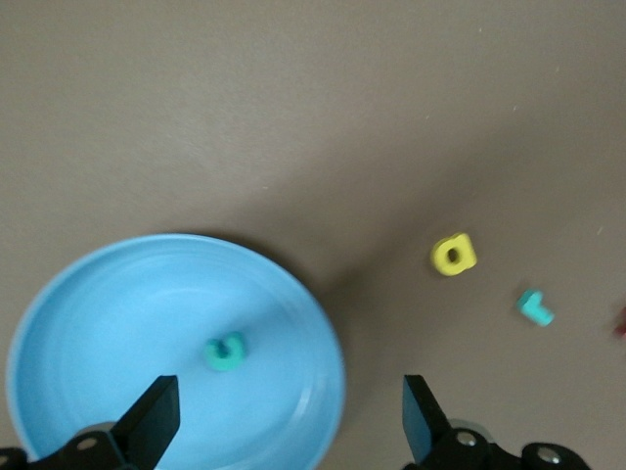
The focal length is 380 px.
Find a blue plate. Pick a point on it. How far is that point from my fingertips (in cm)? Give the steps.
Where the fingertips would meet: at (292, 382), depth ≈ 16.4 cm
Blue plate: at (116, 305), depth ≈ 23.6 cm
Ahead = object depth − fingertip depth = 23.6 − 16.4 = 7.2 cm
Right of the fingertips ≈ -11.5 cm
Down from the fingertips ≈ -2.1 cm
Total distance = √(ahead² + right² + down²) = √(7.2² + (-11.5)² + (-2.1)²) = 13.7 cm
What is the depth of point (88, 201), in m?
0.23
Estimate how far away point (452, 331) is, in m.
0.27
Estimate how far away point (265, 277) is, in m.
0.23
